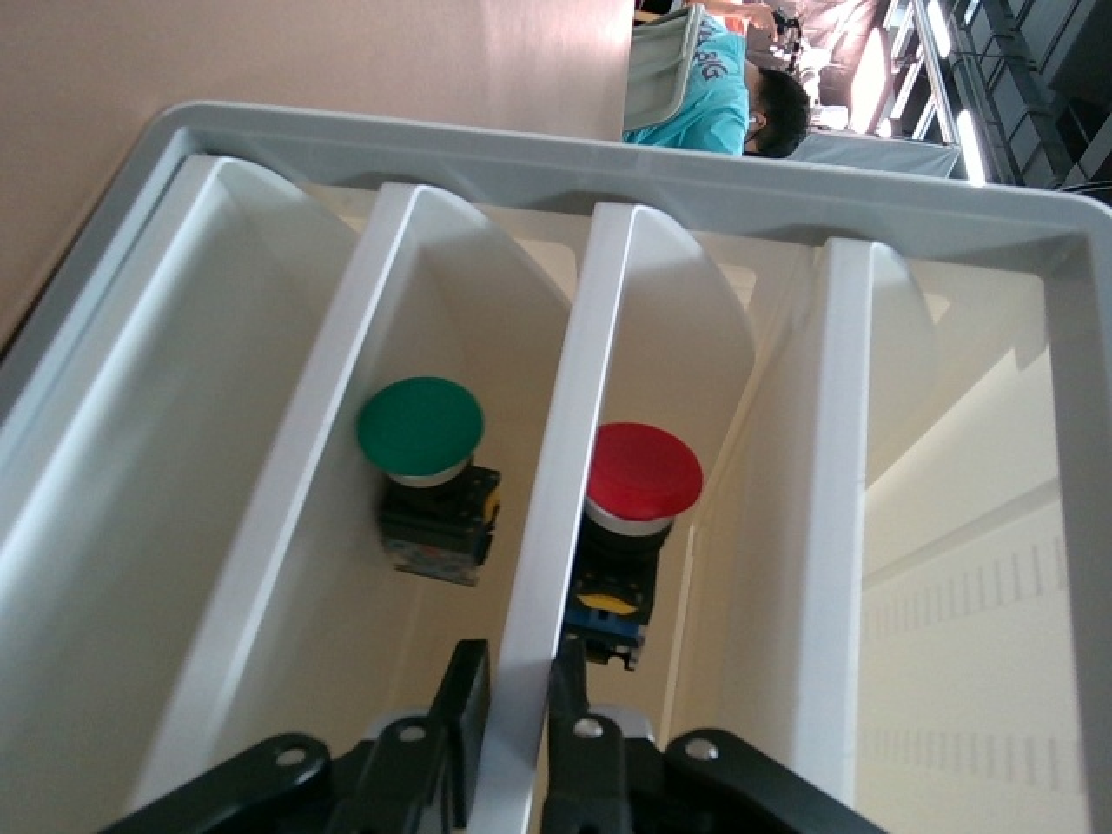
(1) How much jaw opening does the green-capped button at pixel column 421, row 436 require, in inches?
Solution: 1.5
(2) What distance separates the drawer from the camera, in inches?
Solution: 6.5
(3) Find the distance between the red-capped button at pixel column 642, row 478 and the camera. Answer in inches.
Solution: 7.6
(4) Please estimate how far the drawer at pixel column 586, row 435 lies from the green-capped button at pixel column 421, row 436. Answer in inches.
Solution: 2.4
